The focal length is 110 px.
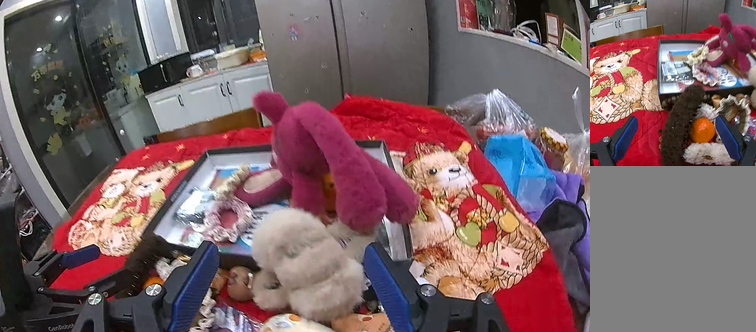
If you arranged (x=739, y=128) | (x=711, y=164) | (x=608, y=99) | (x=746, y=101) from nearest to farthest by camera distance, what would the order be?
1. (x=711, y=164)
2. (x=739, y=128)
3. (x=746, y=101)
4. (x=608, y=99)

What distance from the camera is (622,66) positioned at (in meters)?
0.28

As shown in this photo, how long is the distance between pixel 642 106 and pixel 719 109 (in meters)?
0.13

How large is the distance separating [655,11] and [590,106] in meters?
1.13

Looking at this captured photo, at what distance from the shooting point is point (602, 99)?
19.5cm

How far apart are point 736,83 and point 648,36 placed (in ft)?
1.59

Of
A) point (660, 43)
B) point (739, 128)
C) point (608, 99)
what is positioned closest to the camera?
point (739, 128)

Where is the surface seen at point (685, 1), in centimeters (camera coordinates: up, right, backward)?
(86.8, 11.8, -91.6)

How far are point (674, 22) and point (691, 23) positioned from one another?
20.4 cm

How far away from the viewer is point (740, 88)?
173mm

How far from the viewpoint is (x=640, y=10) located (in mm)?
1240

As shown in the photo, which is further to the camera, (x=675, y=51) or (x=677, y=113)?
(x=675, y=51)

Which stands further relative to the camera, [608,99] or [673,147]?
[608,99]

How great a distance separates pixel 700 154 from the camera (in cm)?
10.9

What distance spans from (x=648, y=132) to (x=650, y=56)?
0.730 feet

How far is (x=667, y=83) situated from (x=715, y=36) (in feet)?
0.68

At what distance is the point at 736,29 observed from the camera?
209 millimetres

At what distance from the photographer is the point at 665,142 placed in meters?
0.12

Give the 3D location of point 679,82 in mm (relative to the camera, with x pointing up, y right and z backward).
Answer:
(1, 13, -224)

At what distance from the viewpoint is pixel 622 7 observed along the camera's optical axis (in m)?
1.20

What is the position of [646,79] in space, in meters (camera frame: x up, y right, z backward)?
(0.008, -0.059, -0.239)

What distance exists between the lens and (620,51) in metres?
0.34

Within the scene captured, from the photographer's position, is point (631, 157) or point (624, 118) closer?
point (631, 157)
